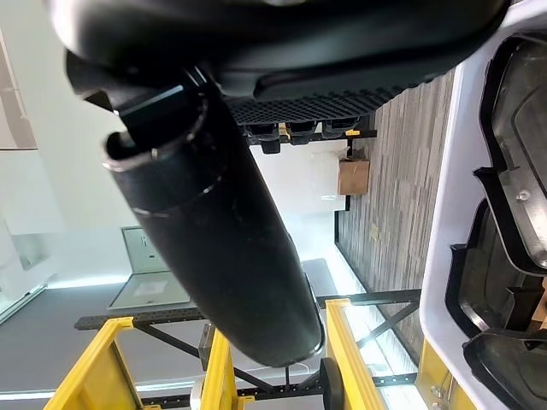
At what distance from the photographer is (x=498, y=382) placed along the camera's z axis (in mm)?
380

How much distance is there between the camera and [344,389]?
0.764 meters

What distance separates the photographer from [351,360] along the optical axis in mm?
730

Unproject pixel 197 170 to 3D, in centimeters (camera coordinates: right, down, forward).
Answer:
(-1.6, -0.9, 5.8)

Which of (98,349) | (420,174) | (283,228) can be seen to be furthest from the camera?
(420,174)

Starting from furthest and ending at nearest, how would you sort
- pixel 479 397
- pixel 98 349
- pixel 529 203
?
1. pixel 98 349
2. pixel 479 397
3. pixel 529 203

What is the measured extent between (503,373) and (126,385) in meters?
1.066

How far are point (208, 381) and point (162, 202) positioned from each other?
0.849m

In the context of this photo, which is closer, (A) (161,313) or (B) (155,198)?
(B) (155,198)

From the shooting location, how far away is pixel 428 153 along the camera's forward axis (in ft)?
3.955

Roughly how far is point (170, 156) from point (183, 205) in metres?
0.011

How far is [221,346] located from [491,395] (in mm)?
700

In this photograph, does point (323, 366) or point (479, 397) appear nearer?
point (479, 397)

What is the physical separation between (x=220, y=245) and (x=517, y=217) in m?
0.420

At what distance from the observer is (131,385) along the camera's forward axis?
0.923m

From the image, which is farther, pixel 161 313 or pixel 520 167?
pixel 161 313

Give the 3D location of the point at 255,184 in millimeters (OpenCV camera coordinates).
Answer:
(-4, -7, 69)

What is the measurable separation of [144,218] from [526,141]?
1.403 ft

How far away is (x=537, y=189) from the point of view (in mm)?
300

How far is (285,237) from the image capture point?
7.9 centimetres

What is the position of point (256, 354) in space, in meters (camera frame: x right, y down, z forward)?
(-0.005, 0.053, 0.094)

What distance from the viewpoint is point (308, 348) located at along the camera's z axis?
99mm

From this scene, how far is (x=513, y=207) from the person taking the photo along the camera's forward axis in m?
0.334
